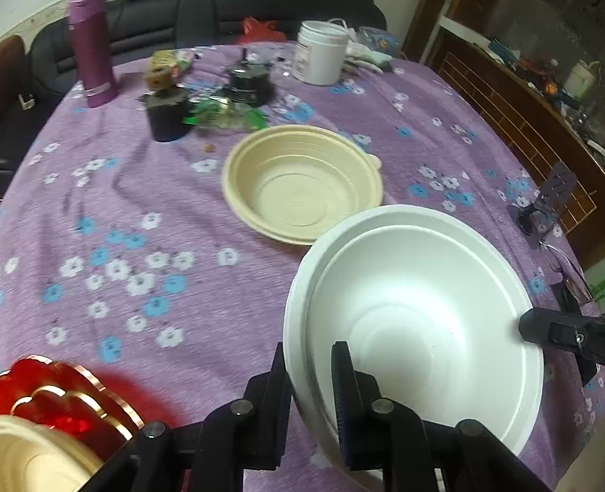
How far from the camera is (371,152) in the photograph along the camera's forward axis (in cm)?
35.9

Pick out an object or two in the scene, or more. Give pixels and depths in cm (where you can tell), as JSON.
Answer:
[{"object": "cream plastic bowl", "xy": [302, 184], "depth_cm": 31.0}, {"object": "purple flowered tablecloth", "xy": [128, 222], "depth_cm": 25.3}, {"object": "purple bottle", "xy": [93, 48]}, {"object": "black sofa", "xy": [222, 11]}, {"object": "white jar", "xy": [320, 53], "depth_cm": 39.8}, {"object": "white foam bowl", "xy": [414, 316], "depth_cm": 16.6}]

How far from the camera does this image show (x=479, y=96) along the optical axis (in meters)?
0.938

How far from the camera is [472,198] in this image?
1.148ft

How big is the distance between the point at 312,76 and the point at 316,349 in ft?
1.515

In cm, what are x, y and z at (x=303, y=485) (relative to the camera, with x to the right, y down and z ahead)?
(-0.1, 17.0, 15.5)

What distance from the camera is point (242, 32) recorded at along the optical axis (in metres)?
1.058

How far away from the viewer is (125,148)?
311 millimetres

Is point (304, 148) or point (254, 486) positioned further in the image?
point (304, 148)

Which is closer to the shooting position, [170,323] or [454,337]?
[454,337]

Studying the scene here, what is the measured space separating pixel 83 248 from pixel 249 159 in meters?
0.193

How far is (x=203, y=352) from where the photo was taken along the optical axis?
202mm

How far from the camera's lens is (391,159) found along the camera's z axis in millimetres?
362

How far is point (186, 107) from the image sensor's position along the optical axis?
310mm

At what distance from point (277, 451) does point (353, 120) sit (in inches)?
16.91

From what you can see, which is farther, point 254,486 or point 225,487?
point 254,486

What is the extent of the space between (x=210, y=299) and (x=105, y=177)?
0.689 feet

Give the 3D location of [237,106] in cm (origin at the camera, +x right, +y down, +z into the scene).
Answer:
(-8.9, -19.0, 35.3)
